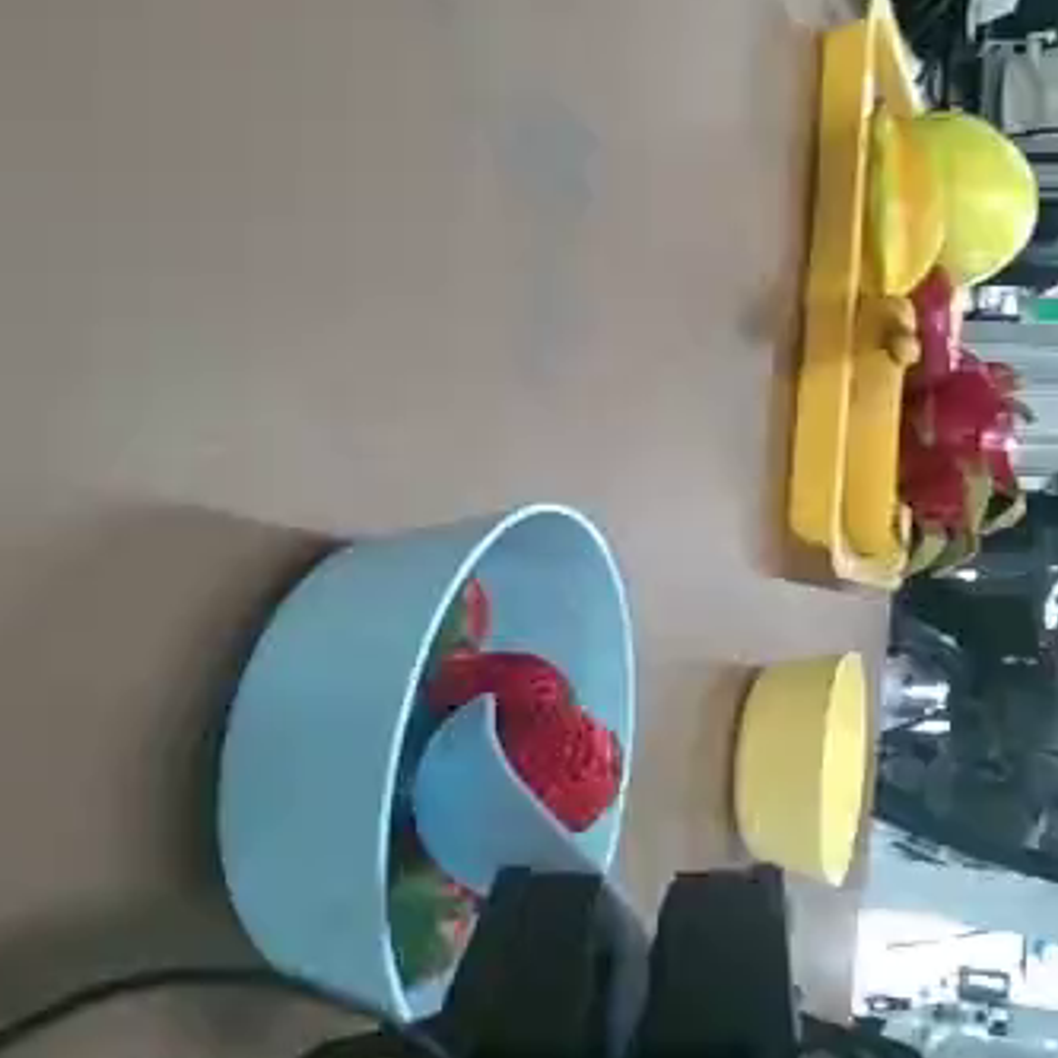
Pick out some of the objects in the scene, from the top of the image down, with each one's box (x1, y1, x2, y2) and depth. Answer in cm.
yellow-green round fruit: [905, 111, 1039, 286]; 73.5 cm
red dragon fruit: [899, 349, 1033, 572]; 76.6 cm
light blue bucket: [219, 505, 635, 1017]; 22.2 cm
red strawberry: [458, 578, 492, 648]; 27.7 cm
red strawberry: [426, 651, 572, 715]; 27.1 cm
yellow cup: [734, 654, 871, 886]; 57.9 cm
red strawberry: [499, 705, 623, 832]; 27.0 cm

